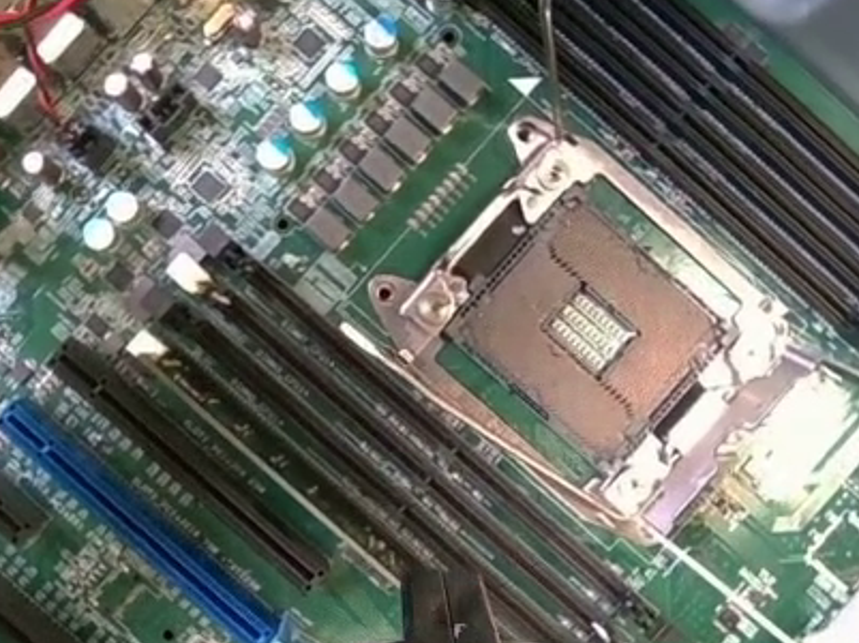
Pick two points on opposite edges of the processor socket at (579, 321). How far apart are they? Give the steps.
Actual size ≈ 8.9 cm
Edges: (468, 228), (729, 447)
Size in pixels = √((729 - 468)² + (447 - 228)²) = 341 px
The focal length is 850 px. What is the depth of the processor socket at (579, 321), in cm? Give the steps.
Depth = focal length · actual size / size in pixels = 850 · 8.9 / 341 = 22.2 cm
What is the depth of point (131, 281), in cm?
22.4
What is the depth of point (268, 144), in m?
0.213
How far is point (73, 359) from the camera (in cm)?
21.4
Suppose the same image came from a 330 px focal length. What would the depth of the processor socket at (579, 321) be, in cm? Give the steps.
Depth = focal length · actual size / size in pixels = 330 · 8.9 / 341 = 8.6 cm
